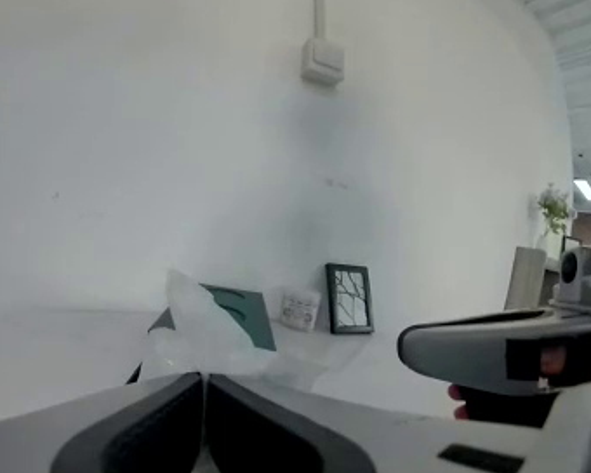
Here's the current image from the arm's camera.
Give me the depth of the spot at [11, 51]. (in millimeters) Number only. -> 257
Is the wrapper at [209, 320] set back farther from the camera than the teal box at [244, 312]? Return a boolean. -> False
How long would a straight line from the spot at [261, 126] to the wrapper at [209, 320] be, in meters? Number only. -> 0.472
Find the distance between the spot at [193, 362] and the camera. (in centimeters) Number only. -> 10.4
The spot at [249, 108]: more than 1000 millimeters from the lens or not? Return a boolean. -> False
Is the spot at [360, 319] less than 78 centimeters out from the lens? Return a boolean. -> True
